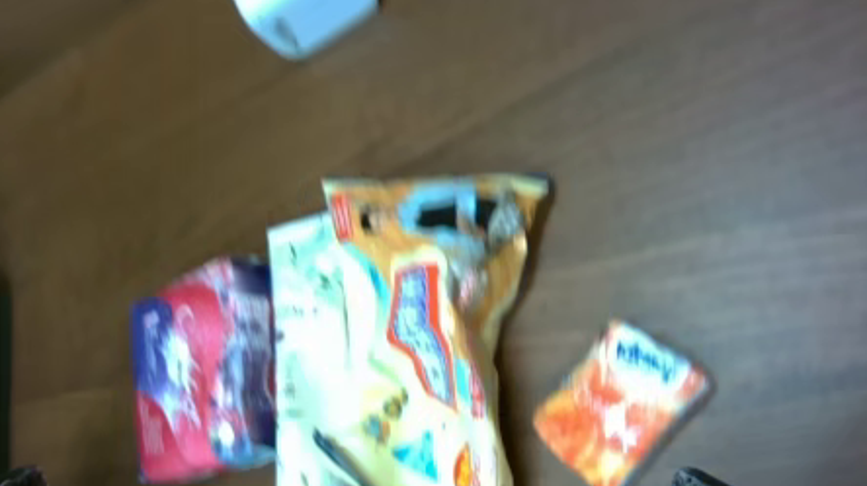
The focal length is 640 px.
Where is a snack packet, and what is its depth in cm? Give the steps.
Location: (635, 387)
Edge pixels: (565, 463), (666, 350)
Apparent span = sqrt((666 - 565)^2 + (463 - 350)^2) = 152 px
True span: about 7.3 cm
Depth = focal length * true span / apparent span = 640 * 7.3 / 152 = 30.7 cm
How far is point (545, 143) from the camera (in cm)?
37.0
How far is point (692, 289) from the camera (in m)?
0.315
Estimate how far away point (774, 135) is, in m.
0.305
